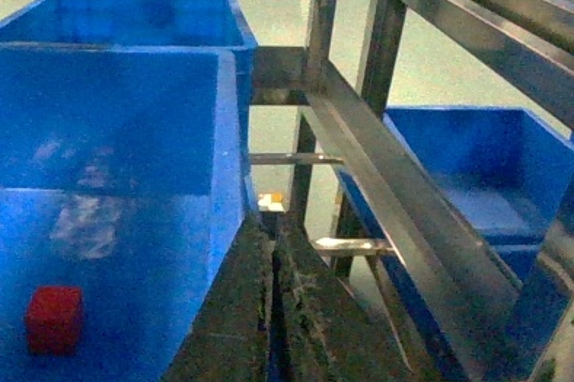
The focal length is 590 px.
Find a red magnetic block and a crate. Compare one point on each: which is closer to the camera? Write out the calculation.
Red magnetic block: pixel (53, 317), depth: about 42.3 cm
Crate: pixel (82, 152), depth: about 63.5 cm
Depths: 42.3 < 63.5
Closer to the camera: red magnetic block
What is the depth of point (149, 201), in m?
0.636
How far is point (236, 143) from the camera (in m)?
0.393
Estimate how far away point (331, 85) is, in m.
0.985
